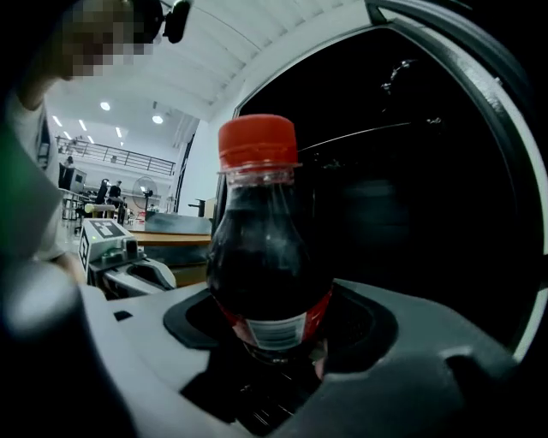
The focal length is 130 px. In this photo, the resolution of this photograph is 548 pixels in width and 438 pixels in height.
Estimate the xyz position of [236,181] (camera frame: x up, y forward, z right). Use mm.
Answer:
(20, 74, -22)

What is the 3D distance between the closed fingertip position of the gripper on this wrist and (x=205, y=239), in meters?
0.661

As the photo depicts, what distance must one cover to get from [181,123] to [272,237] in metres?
6.879

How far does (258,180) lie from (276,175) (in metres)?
0.011

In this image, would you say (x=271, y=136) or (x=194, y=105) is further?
(x=194, y=105)

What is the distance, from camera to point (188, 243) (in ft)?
1.804

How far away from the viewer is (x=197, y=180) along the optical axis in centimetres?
172.0

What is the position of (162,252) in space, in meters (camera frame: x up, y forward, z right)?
(-0.241, 0.662, -0.724)

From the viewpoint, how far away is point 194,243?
57.5cm

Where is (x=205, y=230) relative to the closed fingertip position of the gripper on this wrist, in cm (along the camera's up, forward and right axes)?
(-6.2, 80.6, -51.4)

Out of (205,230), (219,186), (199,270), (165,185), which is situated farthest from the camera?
(165,185)

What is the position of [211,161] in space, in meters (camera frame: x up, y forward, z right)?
(0.652, 1.400, -0.752)

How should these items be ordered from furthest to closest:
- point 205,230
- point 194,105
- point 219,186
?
point 194,105 → point 205,230 → point 219,186

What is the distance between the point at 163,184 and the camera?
16.774ft

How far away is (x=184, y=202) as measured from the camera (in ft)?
7.181

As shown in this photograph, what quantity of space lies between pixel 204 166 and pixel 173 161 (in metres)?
6.231

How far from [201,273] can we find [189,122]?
6.161m

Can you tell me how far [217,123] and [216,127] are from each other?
0.183ft

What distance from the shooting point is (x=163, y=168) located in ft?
16.747

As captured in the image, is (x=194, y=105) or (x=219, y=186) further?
(x=194, y=105)

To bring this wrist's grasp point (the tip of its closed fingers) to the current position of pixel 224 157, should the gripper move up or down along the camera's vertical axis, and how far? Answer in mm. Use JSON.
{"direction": "up", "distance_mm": 87}

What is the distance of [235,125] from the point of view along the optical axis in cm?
6.1

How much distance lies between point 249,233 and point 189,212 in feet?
7.110

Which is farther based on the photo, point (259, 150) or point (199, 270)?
point (199, 270)

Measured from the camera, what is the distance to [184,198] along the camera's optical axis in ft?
7.403

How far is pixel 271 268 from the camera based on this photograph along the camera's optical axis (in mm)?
73

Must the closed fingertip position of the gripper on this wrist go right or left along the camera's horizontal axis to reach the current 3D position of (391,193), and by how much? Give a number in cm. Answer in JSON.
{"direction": "right", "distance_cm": 32.2}
